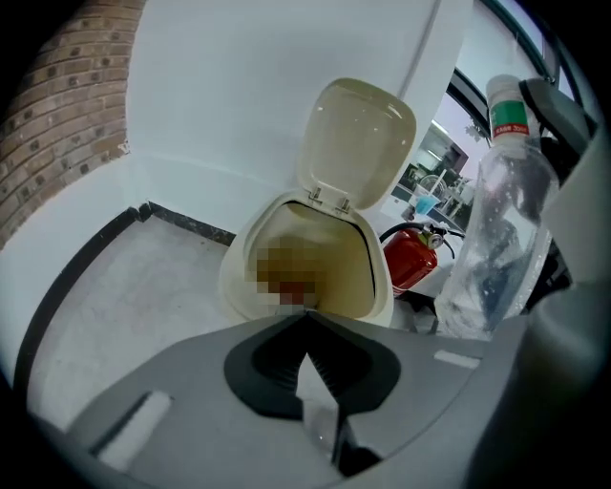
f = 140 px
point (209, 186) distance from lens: 18 inches
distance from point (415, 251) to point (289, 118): 18 inches
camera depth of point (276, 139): 14 inches
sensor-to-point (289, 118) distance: 12 inches
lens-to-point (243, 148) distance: 14 inches
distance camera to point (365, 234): 11 inches
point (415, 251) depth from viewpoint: 11 inches
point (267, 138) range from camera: 14 inches
